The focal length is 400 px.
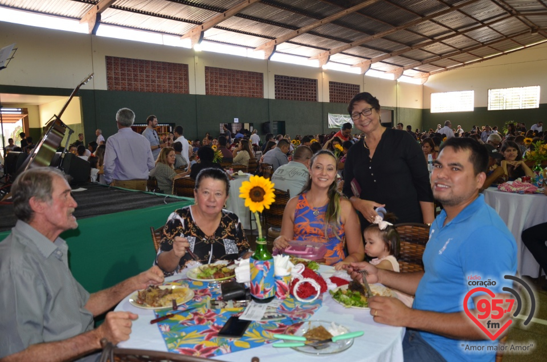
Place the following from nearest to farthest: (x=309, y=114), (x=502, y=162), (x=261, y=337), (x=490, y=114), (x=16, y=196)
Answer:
(x=261, y=337) → (x=16, y=196) → (x=502, y=162) → (x=309, y=114) → (x=490, y=114)

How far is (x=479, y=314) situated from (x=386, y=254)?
36.7 inches

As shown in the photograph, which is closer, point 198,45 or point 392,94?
point 198,45

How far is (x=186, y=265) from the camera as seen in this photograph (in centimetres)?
209

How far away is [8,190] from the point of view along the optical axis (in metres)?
3.58

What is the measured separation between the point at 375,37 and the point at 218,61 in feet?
21.4

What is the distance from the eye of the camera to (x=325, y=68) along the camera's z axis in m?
19.3

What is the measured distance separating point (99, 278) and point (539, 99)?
81.0 ft

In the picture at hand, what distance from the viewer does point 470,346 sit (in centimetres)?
139

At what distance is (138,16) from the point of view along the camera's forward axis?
463 inches

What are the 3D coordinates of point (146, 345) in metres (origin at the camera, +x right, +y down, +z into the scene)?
(-0.40, 0.52, 1.26)

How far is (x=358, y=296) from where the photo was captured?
4.92ft

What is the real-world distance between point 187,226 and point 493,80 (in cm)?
2514

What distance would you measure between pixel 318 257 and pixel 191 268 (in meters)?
0.64

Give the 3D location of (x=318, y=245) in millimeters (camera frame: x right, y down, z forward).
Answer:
(232, 330, 2039)

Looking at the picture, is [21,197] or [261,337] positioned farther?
[21,197]

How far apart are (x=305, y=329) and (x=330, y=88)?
19758 millimetres

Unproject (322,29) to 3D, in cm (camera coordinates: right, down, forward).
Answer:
(185, -574, 1511)

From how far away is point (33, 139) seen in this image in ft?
47.0

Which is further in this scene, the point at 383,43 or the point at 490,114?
the point at 490,114

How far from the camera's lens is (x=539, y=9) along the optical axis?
627 inches

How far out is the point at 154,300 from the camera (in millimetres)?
1545

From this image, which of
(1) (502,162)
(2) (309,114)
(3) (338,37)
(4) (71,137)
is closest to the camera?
(1) (502,162)
